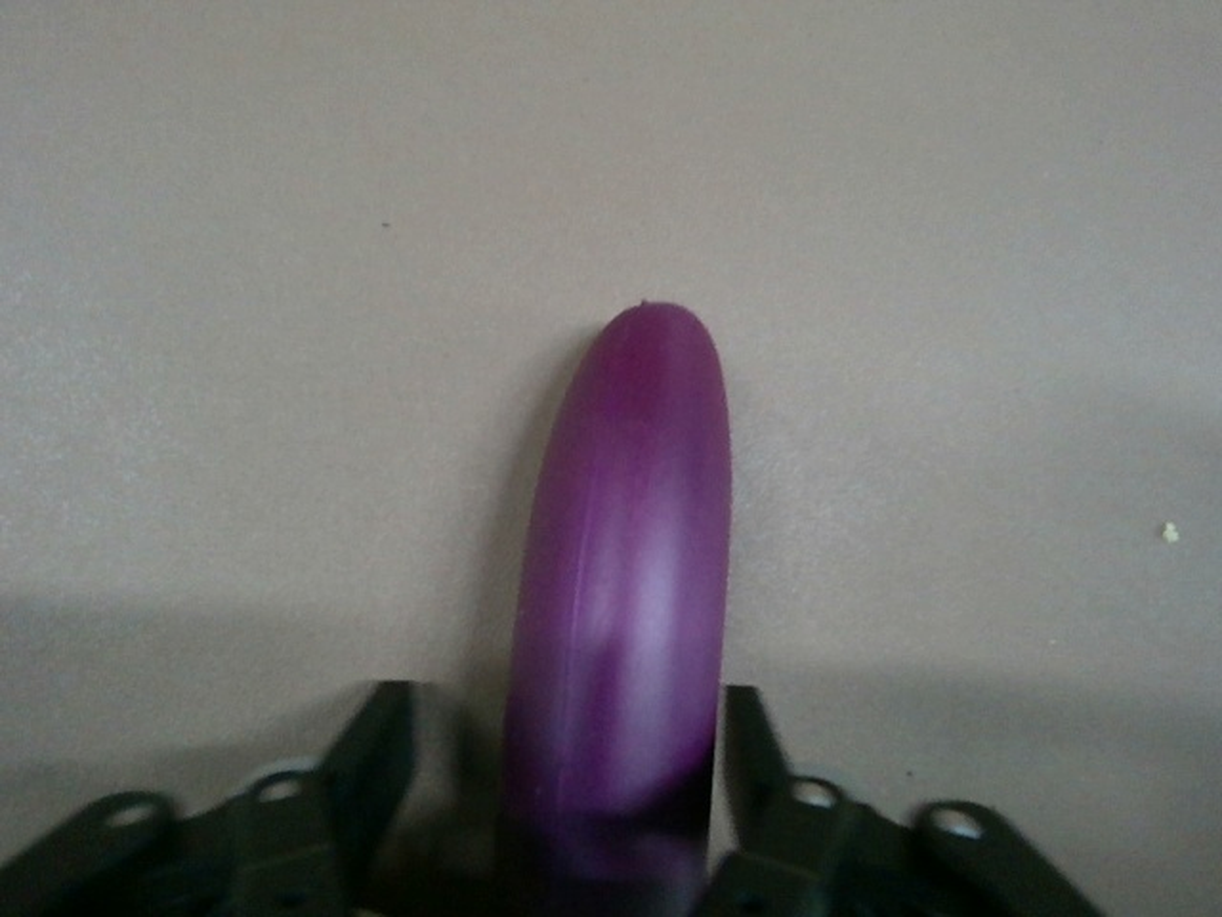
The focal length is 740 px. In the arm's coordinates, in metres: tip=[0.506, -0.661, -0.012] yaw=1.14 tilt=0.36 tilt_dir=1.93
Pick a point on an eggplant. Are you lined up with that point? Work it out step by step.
Eggplant: at (621, 574)
Where the gripper would land: (570, 746)
Gap right in the image ≈ -0.001 m
Gap up in the image ≈ 0.037 m
Image right, in the arm's axes = (cos(yaw), sin(yaw)) = (cos(1.14), sin(1.14)) = (0.418, 0.909)
Image up, in the arm's axes = (-sin(yaw), cos(yaw)) = (-0.909, 0.418)
Move = gap right × image right + gap up × image up = -0.001 × (0.418, 0.909) + 0.037 × (-0.909, 0.418) = (-0.034, 0.015) m
New position = tip + move = (0.506, -0.661) + (-0.034, 0.015) = (0.472, -0.646) m
Length of the move = √((-0.034)² + 0.015²) = 0.037 m
Lined up (within 0.02 m)? 0.037 ≥ 0.02, so no
